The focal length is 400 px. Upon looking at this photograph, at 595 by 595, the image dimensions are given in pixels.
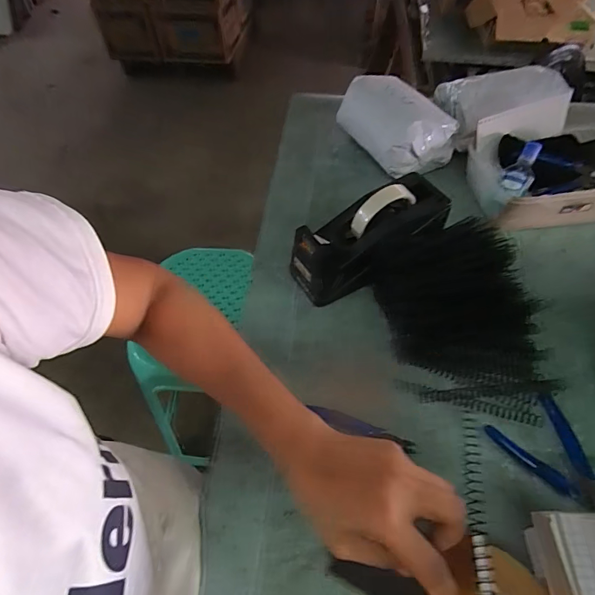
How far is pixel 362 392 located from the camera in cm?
45.9

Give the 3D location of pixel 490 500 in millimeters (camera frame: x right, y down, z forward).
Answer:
(189, 199, 393)

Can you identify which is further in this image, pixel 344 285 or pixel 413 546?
pixel 344 285

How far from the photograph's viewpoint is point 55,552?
18.8cm

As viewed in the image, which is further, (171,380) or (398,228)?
(171,380)

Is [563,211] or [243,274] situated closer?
[563,211]

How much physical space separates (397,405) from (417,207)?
9.61 inches

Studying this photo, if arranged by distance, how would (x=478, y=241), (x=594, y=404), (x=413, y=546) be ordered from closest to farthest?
(x=413, y=546) → (x=594, y=404) → (x=478, y=241)

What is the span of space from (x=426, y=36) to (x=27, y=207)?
1.495m

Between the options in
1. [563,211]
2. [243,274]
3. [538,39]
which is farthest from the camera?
[538,39]

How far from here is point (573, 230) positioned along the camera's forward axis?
595 mm

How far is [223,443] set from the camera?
432 millimetres

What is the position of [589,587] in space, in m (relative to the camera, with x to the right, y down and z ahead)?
(0.192, 0.190, 0.264)

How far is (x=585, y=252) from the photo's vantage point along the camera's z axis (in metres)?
0.569

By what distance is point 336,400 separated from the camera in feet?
1.497

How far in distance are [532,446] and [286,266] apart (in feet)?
1.185

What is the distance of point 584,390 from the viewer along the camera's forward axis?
44.9 cm

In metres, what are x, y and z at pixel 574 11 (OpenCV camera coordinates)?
(0.800, -0.825, 1.160)

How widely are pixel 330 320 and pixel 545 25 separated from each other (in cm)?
127.5

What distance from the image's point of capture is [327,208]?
2.069 feet

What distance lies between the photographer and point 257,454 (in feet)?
1.379

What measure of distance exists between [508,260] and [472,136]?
26.7 centimetres

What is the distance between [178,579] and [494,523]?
0.953 feet
